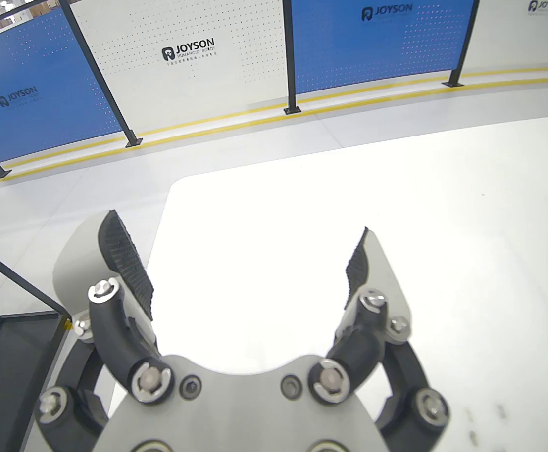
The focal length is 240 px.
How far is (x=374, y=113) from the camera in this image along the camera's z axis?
193.9 centimetres

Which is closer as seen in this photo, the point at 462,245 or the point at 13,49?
the point at 462,245

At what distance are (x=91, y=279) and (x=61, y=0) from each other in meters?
2.312

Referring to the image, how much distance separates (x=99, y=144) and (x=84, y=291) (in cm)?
259.4

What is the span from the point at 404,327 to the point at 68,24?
2.380 meters

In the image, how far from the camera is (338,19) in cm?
168.2

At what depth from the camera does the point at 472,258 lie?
0.245 metres

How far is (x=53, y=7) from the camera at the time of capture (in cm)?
127.3

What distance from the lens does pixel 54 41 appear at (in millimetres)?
1373

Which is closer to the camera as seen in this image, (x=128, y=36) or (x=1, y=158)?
(x=128, y=36)

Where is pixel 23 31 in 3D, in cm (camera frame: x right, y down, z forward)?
(-173.1, -135.9, 127.3)

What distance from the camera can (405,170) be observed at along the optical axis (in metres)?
0.359

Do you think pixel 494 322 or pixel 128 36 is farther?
pixel 128 36

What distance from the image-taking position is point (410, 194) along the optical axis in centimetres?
32.1

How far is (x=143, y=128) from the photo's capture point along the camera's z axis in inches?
78.42

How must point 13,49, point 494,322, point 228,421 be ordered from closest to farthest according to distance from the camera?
point 228,421, point 494,322, point 13,49

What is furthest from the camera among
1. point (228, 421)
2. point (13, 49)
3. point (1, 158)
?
point (1, 158)

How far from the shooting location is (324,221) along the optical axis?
0.297 m

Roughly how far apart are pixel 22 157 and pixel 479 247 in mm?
3199

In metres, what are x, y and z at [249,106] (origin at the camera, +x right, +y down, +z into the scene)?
(-0.213, -1.048, 2.026)

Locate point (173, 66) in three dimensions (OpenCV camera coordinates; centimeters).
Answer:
(-76.7, -123.1, 169.5)

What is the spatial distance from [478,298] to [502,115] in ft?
7.611

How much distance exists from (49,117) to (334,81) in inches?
96.64
